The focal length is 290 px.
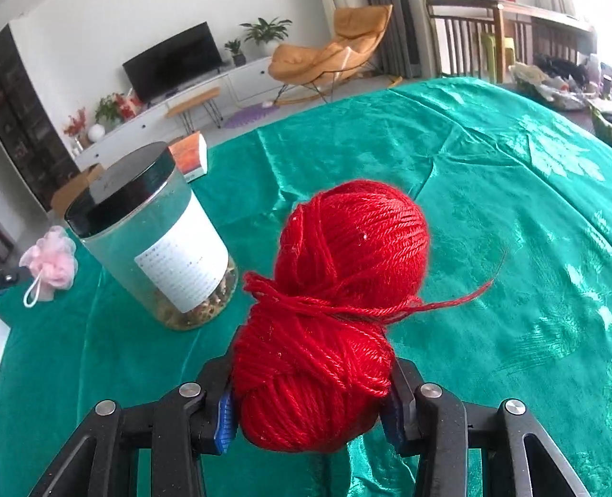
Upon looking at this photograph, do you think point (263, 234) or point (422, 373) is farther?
point (263, 234)

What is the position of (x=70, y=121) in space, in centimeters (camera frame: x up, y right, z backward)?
(130.6, -236.5, -205.5)

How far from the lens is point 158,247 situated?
16.0 cm

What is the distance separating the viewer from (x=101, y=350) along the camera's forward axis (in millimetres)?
213

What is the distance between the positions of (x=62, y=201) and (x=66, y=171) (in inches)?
17.09

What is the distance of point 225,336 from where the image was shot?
0.19 metres

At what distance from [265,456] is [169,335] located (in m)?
0.12

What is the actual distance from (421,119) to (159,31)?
2.77 m

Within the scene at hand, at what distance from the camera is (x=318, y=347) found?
0.08 metres

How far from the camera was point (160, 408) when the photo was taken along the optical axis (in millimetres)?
63

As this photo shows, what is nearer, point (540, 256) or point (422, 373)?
point (422, 373)

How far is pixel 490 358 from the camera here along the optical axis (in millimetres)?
134

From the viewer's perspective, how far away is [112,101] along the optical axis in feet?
6.92

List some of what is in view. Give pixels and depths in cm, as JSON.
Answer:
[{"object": "jar", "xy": [153, 238], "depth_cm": 15.5}, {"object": "green cloth", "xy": [525, 227], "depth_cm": 18.4}]

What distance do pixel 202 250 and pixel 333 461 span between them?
15.0cm

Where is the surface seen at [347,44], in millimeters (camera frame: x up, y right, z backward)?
(1362, 273, -1612)

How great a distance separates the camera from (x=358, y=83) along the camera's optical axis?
6.896 feet
